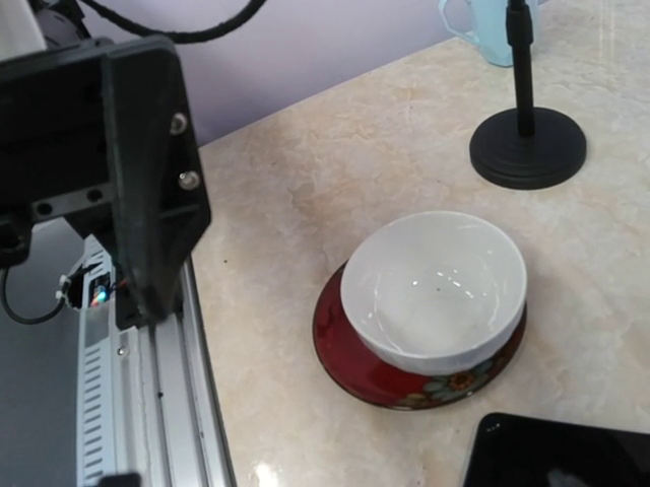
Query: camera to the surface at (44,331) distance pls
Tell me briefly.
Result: The camera is separated from the surface at (44,331) by 0.513 m.
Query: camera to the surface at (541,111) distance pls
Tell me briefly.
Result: The camera is separated from the surface at (541,111) by 0.488 m.
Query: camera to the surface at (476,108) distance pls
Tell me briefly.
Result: The camera is separated from the surface at (476,108) by 0.551 m.
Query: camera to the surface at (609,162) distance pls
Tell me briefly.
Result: The camera is separated from the surface at (609,162) by 0.437 m.
